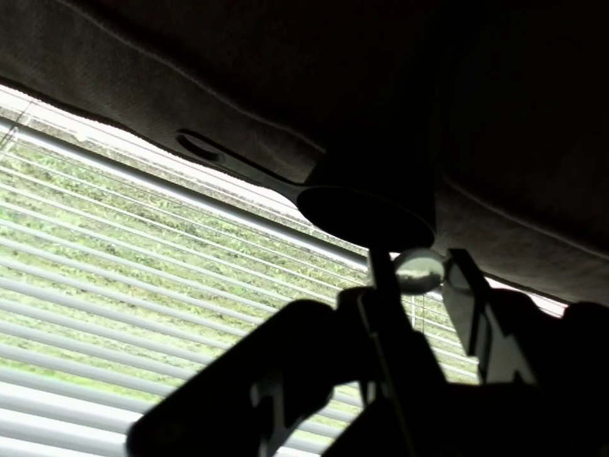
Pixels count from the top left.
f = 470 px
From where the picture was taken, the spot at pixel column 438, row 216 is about 322 mm away.
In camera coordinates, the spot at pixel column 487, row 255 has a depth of 353 mm.
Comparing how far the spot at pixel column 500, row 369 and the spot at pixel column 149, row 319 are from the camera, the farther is the spot at pixel column 149, row 319.
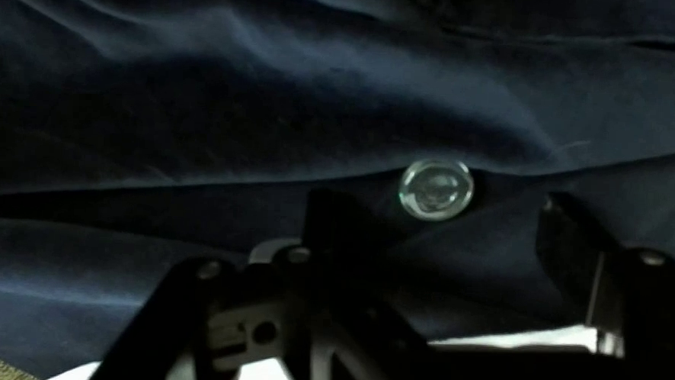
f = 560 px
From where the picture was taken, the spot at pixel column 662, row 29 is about 155 mm away.
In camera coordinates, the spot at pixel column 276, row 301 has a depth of 111 mm.
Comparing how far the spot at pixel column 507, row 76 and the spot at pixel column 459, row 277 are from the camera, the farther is the spot at pixel column 459, row 277.
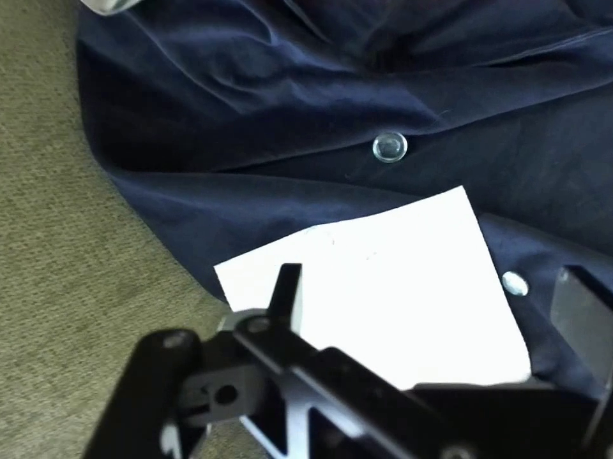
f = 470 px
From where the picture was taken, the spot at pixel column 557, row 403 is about 88 mm away.
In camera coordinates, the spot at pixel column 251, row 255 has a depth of 320 mm.
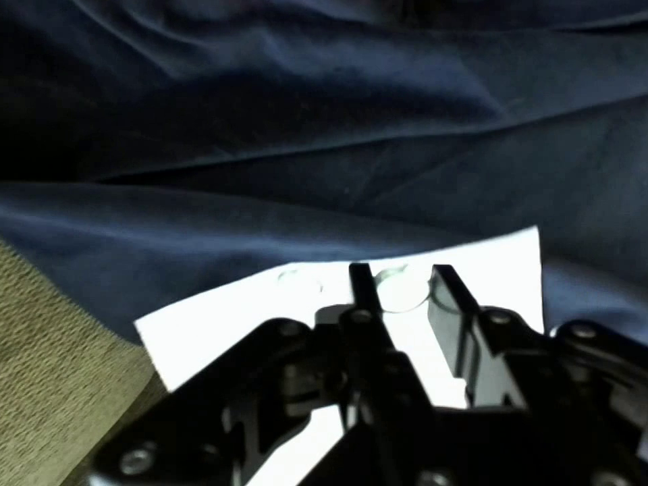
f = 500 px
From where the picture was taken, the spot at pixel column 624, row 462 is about 74 mm away.
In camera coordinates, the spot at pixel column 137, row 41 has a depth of 190 mm.
